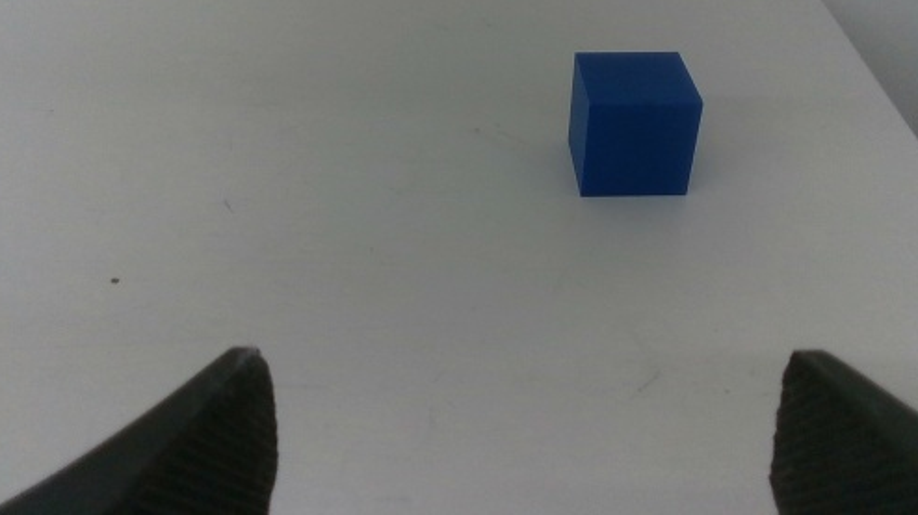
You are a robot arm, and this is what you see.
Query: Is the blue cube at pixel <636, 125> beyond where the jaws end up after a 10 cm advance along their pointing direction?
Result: Yes
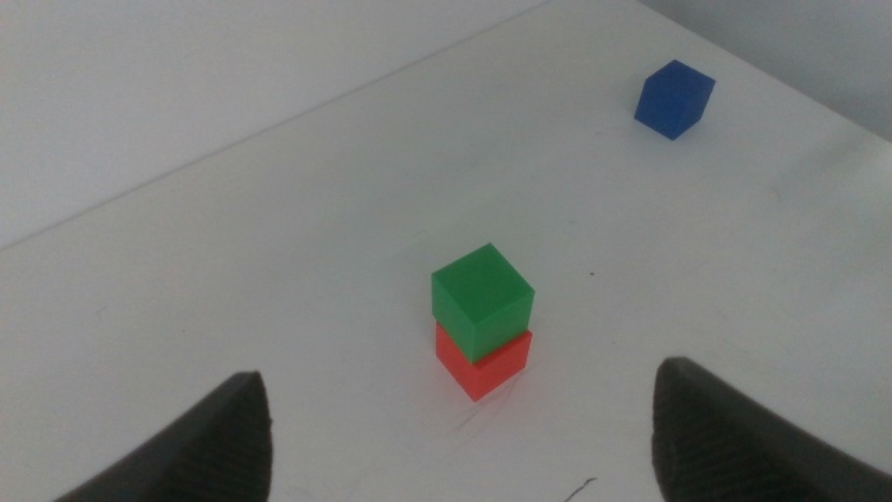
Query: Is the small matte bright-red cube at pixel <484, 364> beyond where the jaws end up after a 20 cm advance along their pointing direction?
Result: Yes
